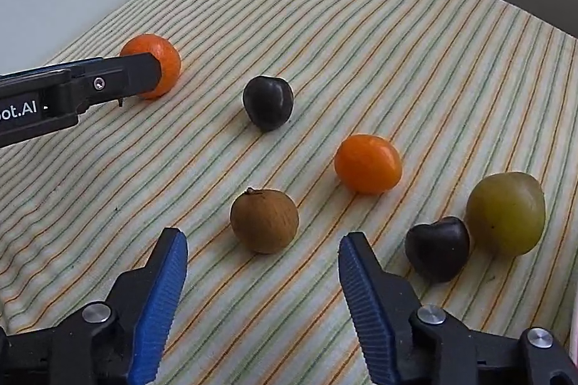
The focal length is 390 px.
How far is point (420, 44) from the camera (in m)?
0.205
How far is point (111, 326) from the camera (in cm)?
7.0
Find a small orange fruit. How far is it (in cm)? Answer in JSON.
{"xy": [369, 166], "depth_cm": 14.8}
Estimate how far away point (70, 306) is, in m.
0.144
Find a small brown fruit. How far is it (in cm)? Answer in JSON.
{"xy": [264, 217], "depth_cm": 13.9}
